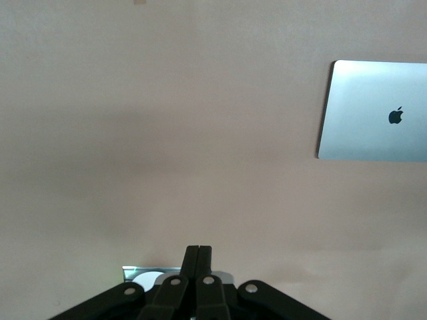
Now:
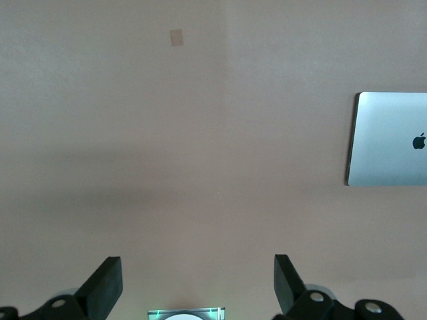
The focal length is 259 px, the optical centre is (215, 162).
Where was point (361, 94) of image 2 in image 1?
[336, 62]
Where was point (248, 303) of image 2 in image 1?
[217, 264]
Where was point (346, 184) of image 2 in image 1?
[316, 157]
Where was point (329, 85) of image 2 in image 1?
[303, 51]
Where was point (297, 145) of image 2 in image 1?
[267, 115]
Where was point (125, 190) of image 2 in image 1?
[95, 154]
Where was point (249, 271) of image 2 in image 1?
[217, 236]
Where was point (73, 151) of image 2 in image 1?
[41, 114]
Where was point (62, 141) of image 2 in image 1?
[29, 103]
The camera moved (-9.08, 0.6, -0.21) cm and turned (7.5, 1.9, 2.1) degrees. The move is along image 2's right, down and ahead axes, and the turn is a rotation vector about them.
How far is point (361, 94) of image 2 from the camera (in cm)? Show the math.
Match in image 1: (336, 62)
Lens distortion: small
With the camera's turn undone = (336, 62) rotated by (-7.5, -1.9, -2.1) degrees = (318, 96)
Disparity in x = 318 − 361 = -43 px
Pixels from centre = 318 − 215 = 103 px
Depth = (focal length × move right − pixels from centre × move ahead) / disparity = (259 × (-9.08) − 103 × (-0.21)) / (-43) = (-2351.72 − (-21.63)) / (-43) = -2330.09 / (-43) = 54.2 cm
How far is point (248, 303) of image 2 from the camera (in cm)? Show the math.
Match in image 1: (217, 264)
Lens distortion: small
With the camera's turn undone = (217, 264) rotated by (-7.5, -1.9, -2.1) degrees = (213, 306)
Disparity in x = 213 − 248 = -35 px
Pixels from centre = 213 − 215 = -2 px
Depth = (focal length × move right − pixels from centre × move ahead) / disparity = (259 × (-9.08) − (-2) × (-0.21)) / (-35) = (-2351.72 − 0.42) / (-35) = -2352.14 / (-35) = 67.2 cm
